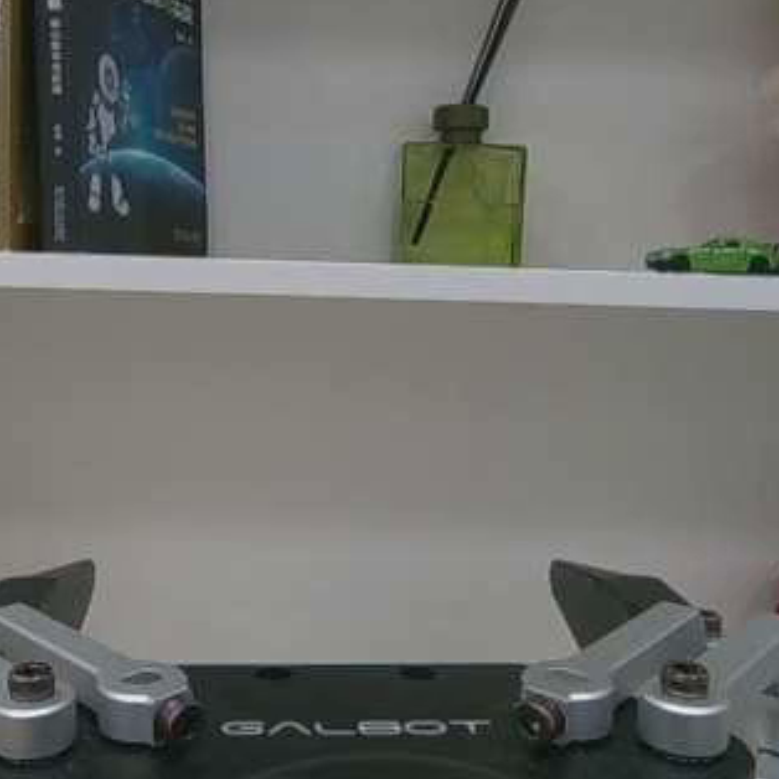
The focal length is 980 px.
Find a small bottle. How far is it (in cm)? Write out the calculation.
Location: (460, 217)
Endpoints: (402, 182), (524, 187)
Size in pixels = √((524 - 402)² + (187 - 182)²) = 122 px
Real size ≈ 8.8 cm
Depth = focal length × real size / size in pixels = 980 × 8.8 / 122 = 70.7 cm
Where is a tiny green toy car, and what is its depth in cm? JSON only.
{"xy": [735, 256], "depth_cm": 61.6}
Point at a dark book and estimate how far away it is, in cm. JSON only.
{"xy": [117, 55], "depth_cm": 60.2}
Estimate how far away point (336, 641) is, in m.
0.780
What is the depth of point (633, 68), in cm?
74.1
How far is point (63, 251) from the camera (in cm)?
54.7
